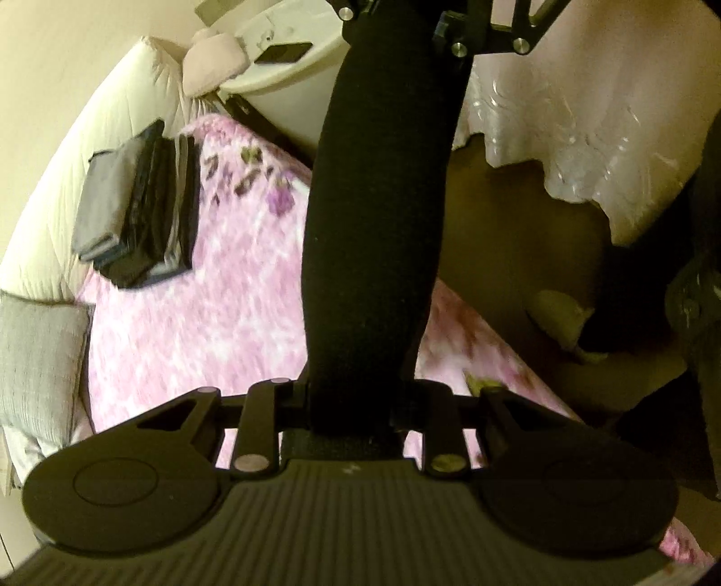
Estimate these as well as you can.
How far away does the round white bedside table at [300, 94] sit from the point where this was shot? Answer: 0.720 metres
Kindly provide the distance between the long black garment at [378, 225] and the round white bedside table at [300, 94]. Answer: 0.801 metres
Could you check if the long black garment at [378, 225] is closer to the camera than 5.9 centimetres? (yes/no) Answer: no
